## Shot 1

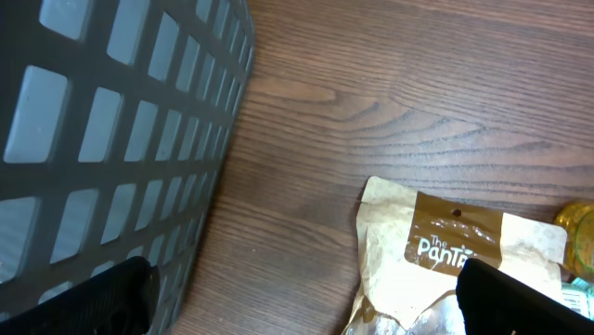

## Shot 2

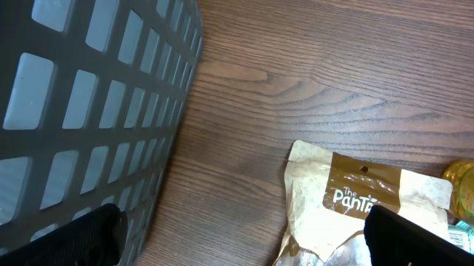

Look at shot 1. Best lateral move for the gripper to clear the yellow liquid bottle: left.
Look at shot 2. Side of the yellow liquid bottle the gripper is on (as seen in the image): left
